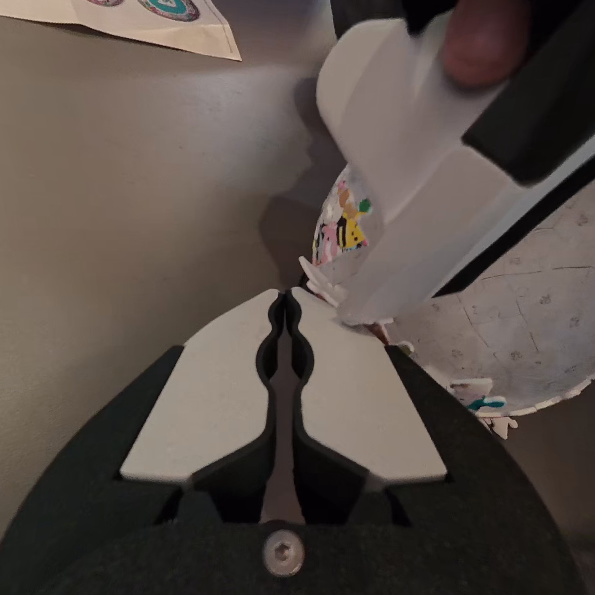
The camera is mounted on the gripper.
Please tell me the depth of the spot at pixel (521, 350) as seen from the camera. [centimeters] 13.3 cm.
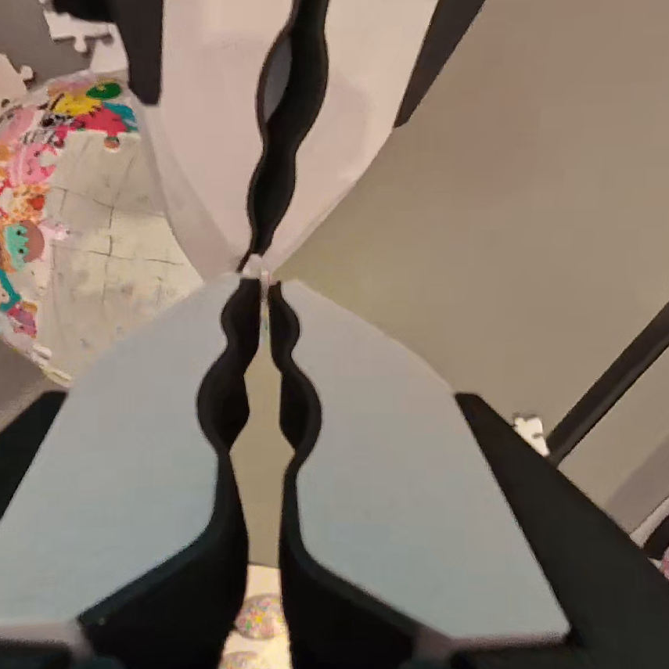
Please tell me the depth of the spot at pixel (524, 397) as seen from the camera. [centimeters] 41.2 cm.
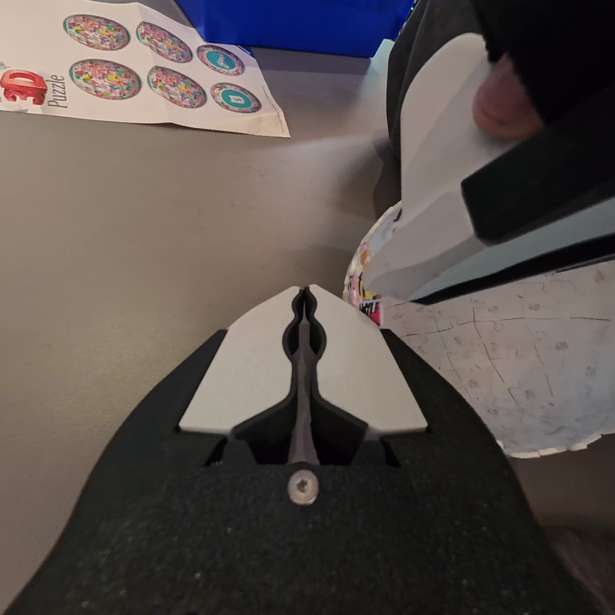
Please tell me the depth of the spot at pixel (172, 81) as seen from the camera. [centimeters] 22.1 cm.
